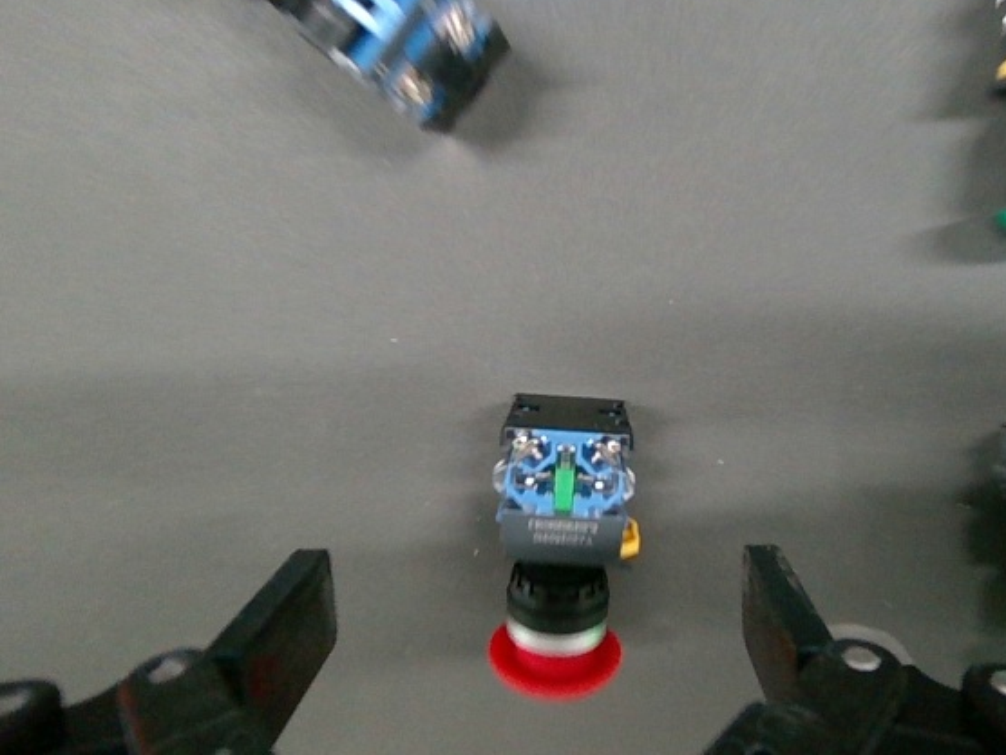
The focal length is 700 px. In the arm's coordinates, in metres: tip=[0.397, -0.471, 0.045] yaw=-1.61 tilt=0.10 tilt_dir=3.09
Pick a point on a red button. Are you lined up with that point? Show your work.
Red button: pixel (565, 565)
Where the gripper would land: (543, 565)
Gap right in the picture ≈ 0.005 m
Gap up in the picture ≈ -0.001 m
Picture right, in the arm's axes = (cos(yaw), sin(yaw)) = (cos(-1.61), sin(-1.61)) = (-0.039, -0.999)
Picture up, in the arm's axes = (-sin(yaw), cos(yaw)) = (0.999, -0.039)
Move = gap right · picture right + gap up · picture up = 0.005 · (-0.039, -0.999) + (-0.001) · (0.999, -0.039) = (-0.001, -0.005) m
Goal = tip + move = (0.397, -0.471) + (-0.001, -0.005) = (0.396, -0.476) m
Length of the move = √((-0.001)² + (-0.005)²) = 0.005 m
Lined up (within 0.02 m)? 0.005 < 0.02, so yes
